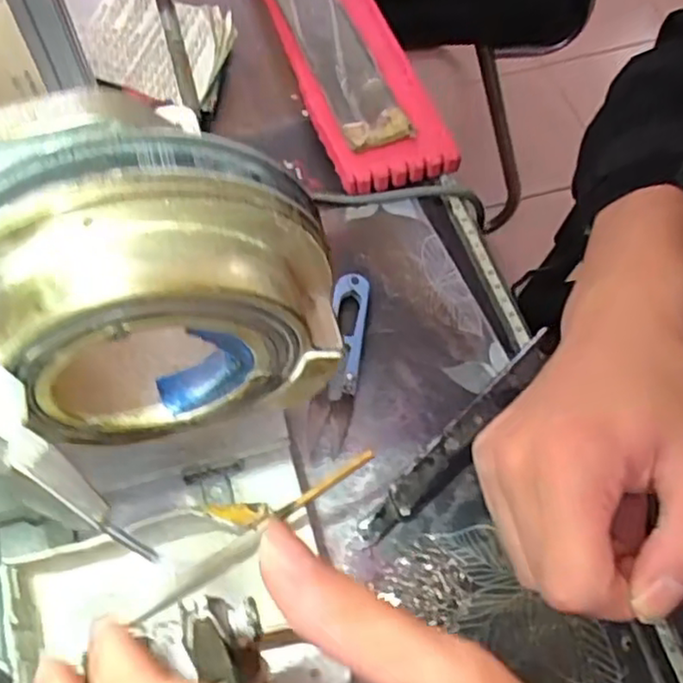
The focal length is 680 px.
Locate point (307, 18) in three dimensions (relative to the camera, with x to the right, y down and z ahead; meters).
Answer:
(-0.024, -0.217, 0.466)

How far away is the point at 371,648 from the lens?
0.161m

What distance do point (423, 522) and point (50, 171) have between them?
0.786 ft

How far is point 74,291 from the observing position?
16.5 centimetres

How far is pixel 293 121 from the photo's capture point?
0.454 m

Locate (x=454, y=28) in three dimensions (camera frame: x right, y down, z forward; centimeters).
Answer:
(13.5, -38.0, 85.5)

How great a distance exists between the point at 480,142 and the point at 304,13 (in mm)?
1081

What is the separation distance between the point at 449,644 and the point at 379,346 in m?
0.225

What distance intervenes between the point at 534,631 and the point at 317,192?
268mm

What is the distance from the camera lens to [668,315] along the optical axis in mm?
274

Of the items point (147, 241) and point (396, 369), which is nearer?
point (147, 241)

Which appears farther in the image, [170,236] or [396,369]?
[396,369]

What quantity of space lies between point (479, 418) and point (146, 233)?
22.2 centimetres

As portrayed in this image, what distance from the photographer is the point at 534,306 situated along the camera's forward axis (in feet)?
1.977

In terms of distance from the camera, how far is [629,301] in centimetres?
28.2

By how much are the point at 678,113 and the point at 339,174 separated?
7.10 inches

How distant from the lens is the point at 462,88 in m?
1.385

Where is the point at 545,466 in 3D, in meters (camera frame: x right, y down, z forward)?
(0.065, 0.040, 0.223)

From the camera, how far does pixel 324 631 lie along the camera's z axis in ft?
0.533

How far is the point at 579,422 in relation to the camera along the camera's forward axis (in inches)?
9.23

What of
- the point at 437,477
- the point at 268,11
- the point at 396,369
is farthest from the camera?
the point at 268,11

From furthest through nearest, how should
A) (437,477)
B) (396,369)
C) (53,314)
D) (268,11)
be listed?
(268,11) → (396,369) → (437,477) → (53,314)

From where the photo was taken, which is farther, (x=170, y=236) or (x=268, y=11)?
(x=268, y=11)
